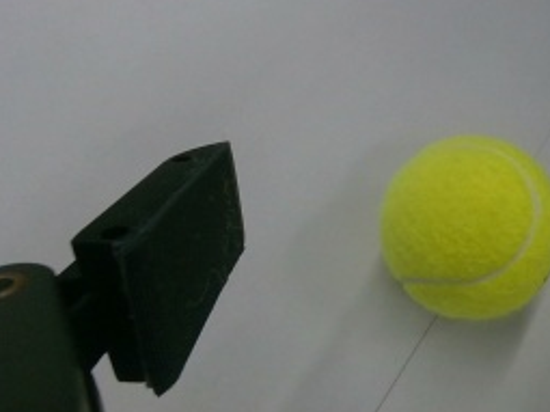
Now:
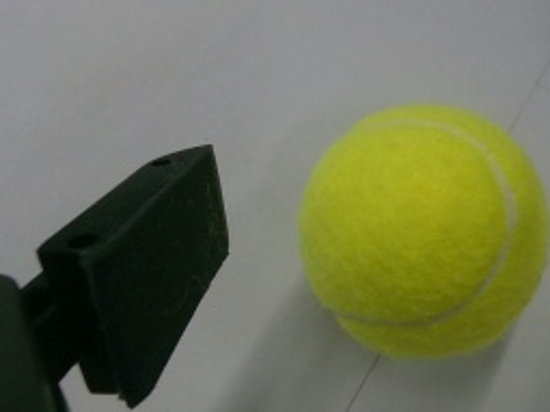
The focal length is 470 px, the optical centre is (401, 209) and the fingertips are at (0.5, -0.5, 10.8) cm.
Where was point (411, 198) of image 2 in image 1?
[470, 193]
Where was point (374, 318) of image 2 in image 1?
[439, 277]
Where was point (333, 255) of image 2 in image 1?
[412, 232]
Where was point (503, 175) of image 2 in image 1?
[531, 183]
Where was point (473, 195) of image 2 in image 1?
[511, 193]
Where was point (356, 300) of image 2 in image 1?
[428, 264]
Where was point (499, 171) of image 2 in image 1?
[529, 180]
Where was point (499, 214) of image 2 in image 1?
[528, 207]
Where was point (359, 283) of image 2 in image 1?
[431, 250]
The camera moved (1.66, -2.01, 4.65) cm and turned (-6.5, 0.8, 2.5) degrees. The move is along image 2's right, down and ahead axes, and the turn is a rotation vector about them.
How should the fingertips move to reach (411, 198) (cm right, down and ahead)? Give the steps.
In image 1: (470, 193)
Lens distortion: small
With the camera's turn undone = (470, 193) rotated by (6.5, -0.8, -2.5) degrees = (462, 136)
Shift in y = 136 − 198 = -62 px
Pixels from centre = 136 − 209 = -73 px
Depth = (focal length × move down − pixels from centre × move ahead) / shift = (470 × (-2.01) − (-73) × 4.65) / (-62) = (-944.7 − (-339.45)) / (-62) = -605.25 / (-62) = 9.8 cm
Right of the camera = (x − centre x) × depth / focal length = (411 − 401) × 9.8 / 470 = 0.2 cm
Down from the camera = (y − centre y) × depth / focal length = (198 − 209) × 9.8 / 470 = -0.2 cm
From the fingertips = (right, down, depth) − fingertips = (0.2, -0.2, 9.8) − (0.5, -0.5, 10.8) = (-0.3, 0.3, -1.0) cm
If I closed now, would that point be between the fingertips? yes
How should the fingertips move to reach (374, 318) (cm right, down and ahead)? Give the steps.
In image 1: (439, 277)
Lens distortion: small
With the camera's turn undone = (439, 277) rotated by (6.5, -0.8, -2.5) degrees = (434, 222)
Shift in y = 222 − 318 = -96 px
Pixels from centre = 222 − 209 = 13 px
Depth = (focal length × move down − pixels from centre × move ahead) / shift = (470 × (-2.01) − 13 × 4.65) / (-96) = (-944.7 − 60.45) / (-96) = -1005.15 / (-96) = 10.5 cm
Right of the camera = (x − centre x) × depth / focal length = (374 − 401) × 10.5 / 470 = -0.6 cm
Down from the camera = (y − centre y) × depth / focal length = (318 − 209) × 10.5 / 470 = 2.4 cm
From the fingertips = (right, down, depth) − fingertips = (-0.6, 2.4, 10.5) − (0.5, -0.5, 10.8) = (-1.1, 2.9, -0.3) cm
If I closed now, would that point be between the fingertips? no
